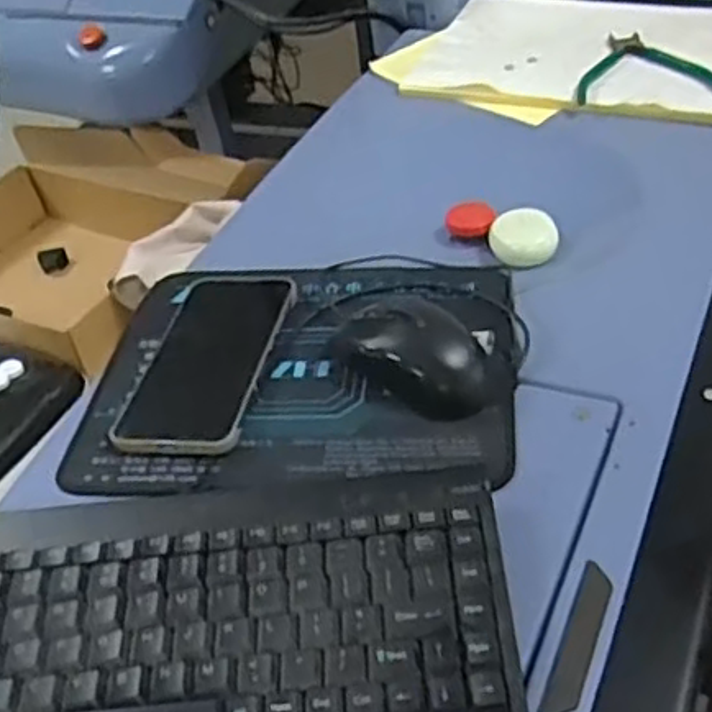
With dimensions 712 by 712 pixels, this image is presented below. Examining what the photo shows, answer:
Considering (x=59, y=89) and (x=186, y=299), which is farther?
(x=59, y=89)

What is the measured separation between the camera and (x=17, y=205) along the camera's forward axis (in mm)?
1272

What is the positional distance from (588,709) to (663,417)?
18.8cm

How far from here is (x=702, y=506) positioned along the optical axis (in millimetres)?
464

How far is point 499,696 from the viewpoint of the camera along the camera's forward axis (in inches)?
14.73

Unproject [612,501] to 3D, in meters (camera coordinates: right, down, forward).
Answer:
(0.133, 0.075, 0.471)

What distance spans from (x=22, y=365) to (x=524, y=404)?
0.614 metres

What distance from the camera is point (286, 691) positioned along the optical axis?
38.7cm

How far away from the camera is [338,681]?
38.7 centimetres

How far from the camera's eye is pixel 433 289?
0.620m

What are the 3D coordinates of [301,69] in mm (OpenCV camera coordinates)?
(-140, -742, 2464)

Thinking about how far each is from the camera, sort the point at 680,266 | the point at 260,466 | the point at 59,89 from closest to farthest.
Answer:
the point at 260,466, the point at 680,266, the point at 59,89

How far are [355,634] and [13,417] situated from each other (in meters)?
0.616

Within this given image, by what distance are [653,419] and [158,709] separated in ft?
0.990

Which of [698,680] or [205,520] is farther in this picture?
[205,520]

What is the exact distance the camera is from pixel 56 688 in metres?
0.403

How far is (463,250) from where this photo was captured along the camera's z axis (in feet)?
2.354

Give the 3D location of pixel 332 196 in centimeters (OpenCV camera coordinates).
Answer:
(-1.9, -13.3, 78.3)

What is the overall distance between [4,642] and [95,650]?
4.4 cm

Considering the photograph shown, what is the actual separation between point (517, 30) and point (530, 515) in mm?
606

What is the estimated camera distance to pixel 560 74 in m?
0.821

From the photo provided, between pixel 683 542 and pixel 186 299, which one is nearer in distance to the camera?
pixel 683 542

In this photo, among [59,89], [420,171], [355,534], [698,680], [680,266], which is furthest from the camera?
[59,89]
